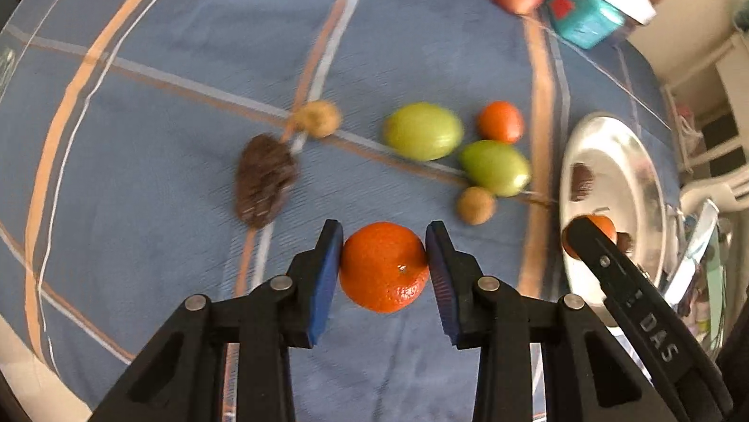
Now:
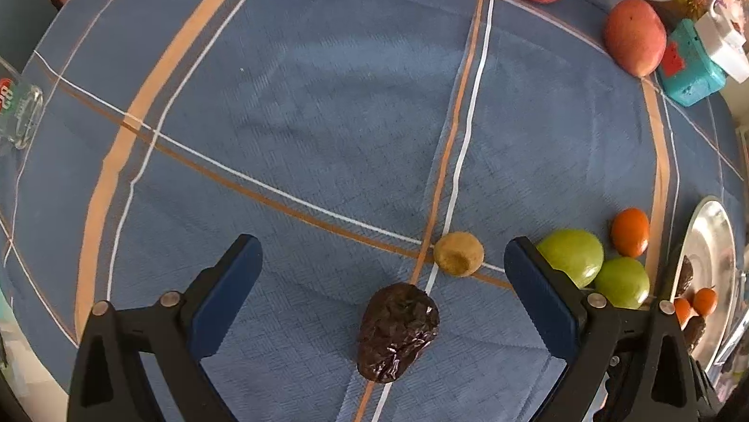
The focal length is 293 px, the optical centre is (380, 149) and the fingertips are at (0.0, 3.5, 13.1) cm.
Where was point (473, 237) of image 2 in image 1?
[329, 106]
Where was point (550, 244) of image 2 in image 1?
[399, 115]
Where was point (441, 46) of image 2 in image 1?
out of view
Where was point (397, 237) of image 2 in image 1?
[272, 108]
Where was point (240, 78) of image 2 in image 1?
[175, 16]
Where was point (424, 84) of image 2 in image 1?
[307, 11]
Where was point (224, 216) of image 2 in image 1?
[152, 107]
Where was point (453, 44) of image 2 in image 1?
out of view
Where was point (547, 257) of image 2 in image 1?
[396, 126]
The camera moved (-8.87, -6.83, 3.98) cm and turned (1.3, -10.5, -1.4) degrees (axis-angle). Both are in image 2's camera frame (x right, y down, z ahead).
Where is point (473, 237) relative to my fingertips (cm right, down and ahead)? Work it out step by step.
In image 1: (329, 106)
Lens distortion: too large to triangulate
Estimated depth ~ 14.0 cm
Right of the camera ~ 4.8 cm
Down from the camera ~ 4.5 cm
From the fingertips = (right, down, depth) - fingertips = (4.8, 4.5, 14.0) - (0.0, 3.5, 13.1) = (4.8, 1.0, 0.9) cm
Between the fingers? maybe
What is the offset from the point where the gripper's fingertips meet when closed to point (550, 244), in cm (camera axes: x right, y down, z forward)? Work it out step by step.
In image 1: (399, 115)
Lens distortion: too large to triangulate
Estimated depth ~ 13.4 cm
Right of the camera ~ 9.3 cm
Down from the camera ~ 5.1 cm
From the fingertips = (right, down, depth) - fingertips = (9.3, 5.1, 13.4) - (0.0, 3.5, 13.1) = (9.3, 1.6, 0.3) cm
Between the fingers? no
